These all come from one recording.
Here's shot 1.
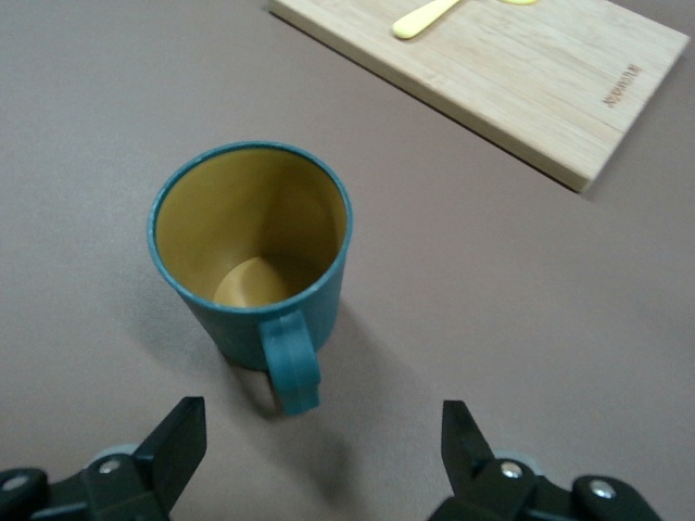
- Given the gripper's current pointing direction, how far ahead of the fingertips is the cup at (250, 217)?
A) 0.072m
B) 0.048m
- A
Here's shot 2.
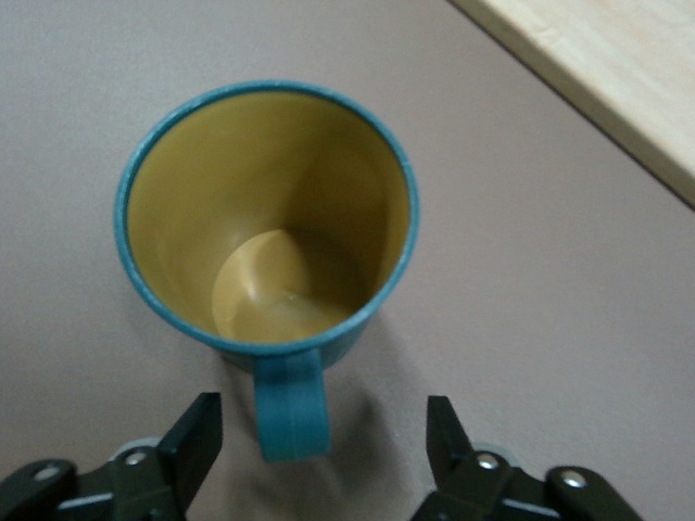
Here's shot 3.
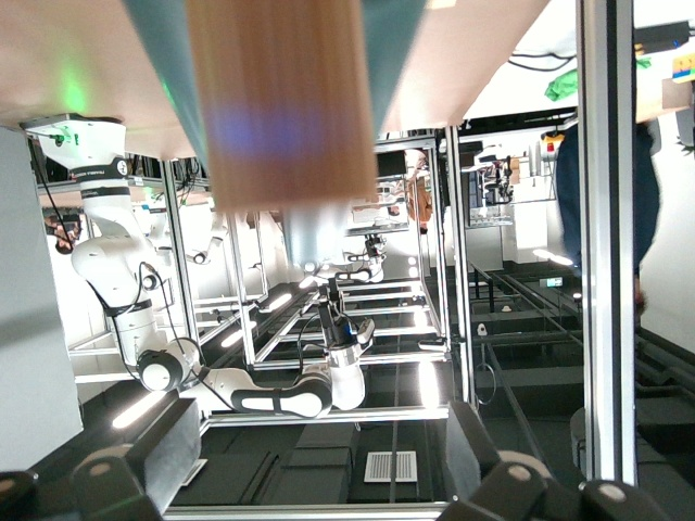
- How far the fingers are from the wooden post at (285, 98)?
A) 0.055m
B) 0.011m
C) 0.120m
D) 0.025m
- C
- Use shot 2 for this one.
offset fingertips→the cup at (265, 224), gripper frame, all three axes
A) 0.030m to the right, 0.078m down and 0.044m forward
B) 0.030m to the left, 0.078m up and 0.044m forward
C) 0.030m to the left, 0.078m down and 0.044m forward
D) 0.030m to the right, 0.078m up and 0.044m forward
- B
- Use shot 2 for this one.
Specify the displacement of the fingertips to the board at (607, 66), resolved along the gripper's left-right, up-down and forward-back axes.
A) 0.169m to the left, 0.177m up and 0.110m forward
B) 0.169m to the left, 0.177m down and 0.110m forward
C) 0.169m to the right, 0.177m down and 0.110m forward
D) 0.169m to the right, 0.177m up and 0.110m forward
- D
